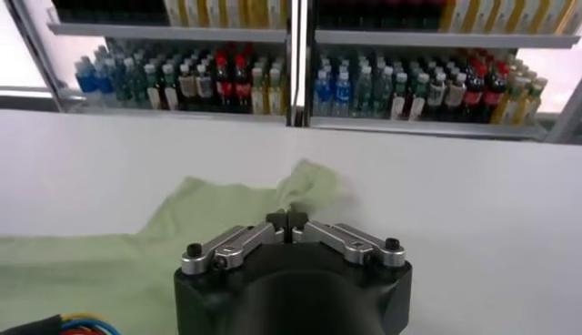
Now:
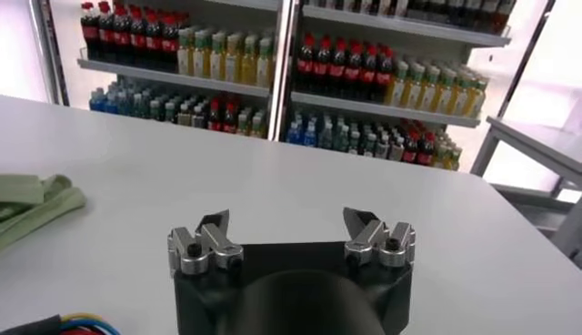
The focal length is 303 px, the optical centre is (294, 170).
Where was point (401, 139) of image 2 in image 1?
[462, 76]
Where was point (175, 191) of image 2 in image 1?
[138, 297]
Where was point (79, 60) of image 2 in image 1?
[50, 25]
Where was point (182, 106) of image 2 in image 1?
[182, 68]
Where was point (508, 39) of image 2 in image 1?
out of view
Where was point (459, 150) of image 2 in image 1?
[543, 82]
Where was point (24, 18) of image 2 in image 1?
out of view
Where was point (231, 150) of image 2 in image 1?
[241, 163]
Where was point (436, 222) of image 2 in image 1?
out of view
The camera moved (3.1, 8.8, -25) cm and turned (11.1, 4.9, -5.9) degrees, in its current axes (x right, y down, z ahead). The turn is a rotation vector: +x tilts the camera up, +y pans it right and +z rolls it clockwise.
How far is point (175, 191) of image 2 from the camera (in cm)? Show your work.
Match in image 1: (138, 297)
Lens distortion: small
Corrected for the turn = (138, 297) rotated by (-11.1, -4.9, 5.9) degrees = (66, 361)
Shift in y = 361 - 191 = 170 px
Pixels from centre = 361 - 170 = 191 px
Depth = (focal length * move down - pixels from centre * move ahead) / shift = (303 * 8.8 - 191 * (-25)) / 170 = (2666.4 - (-4775)) / 170 = 7441.4 / 170 = 43.8 cm
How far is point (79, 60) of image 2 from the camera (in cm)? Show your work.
Match in image 1: (50, 25)
Lens distortion: small
Corrected for the turn = (50, 25) rotated by (-11.1, -4.9, 5.9) degrees = (40, 60)
Shift in x = 40 - 79 = -39 px
Pixels from centre = 40 - 294 = -254 px
Depth = (focal length * move right - pixels from centre * move ahead) / shift = (303 * 3.1 - (-254) * (-25)) / (-39) = (939.3 - 6350) / (-39) = -5410.7 / (-39) = 138.7 cm
